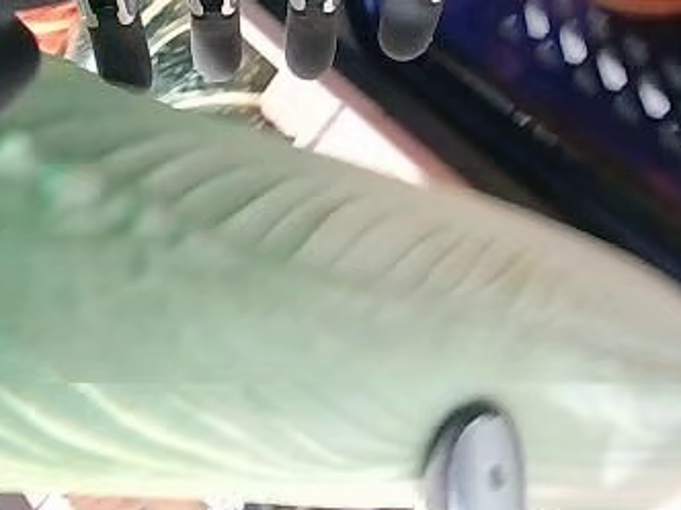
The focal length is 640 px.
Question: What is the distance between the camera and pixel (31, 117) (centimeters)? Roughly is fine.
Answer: Approx. 12 cm.

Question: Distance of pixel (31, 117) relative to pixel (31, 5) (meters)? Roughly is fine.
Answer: Approx. 0.07 m.

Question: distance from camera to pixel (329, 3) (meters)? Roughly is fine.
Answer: Approx. 0.15 m.

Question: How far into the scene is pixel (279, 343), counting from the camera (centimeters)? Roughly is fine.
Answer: Approx. 14 cm.

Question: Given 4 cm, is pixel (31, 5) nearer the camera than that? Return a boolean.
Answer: False

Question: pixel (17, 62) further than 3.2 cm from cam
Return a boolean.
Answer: True

